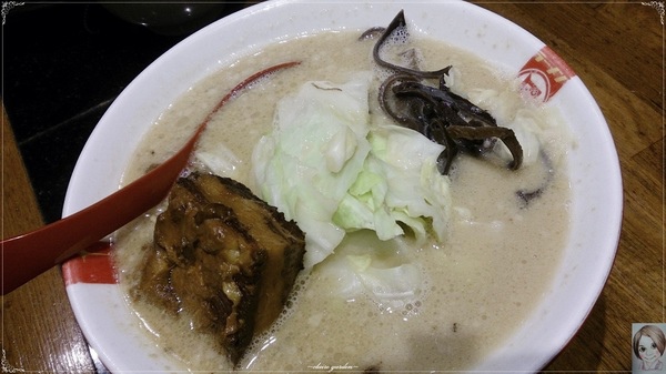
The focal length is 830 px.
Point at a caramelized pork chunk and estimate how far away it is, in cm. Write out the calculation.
Location: (222, 260)
Endpoints: (191, 175), (249, 342)
Apparent size = sqrt((249 - 191)**2 + (342 - 175)**2) = 177 px
Real size ~ 6.4 cm
Depth = focal length * real size / apparent size = 830 * 6.4 / 177 = 30.0 cm
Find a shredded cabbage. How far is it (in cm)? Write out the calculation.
Location: (347, 172)
Endpoints: (274, 125), (443, 230)
Apparent size = sqrt((443 - 274)**2 + (230 - 125)**2) = 199 px
Real size ~ 7.9 cm
Depth = focal length * real size / apparent size = 830 * 7.9 / 199 = 32.9 cm
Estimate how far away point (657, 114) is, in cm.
39.1
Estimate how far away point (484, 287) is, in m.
0.312
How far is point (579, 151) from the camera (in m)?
0.336
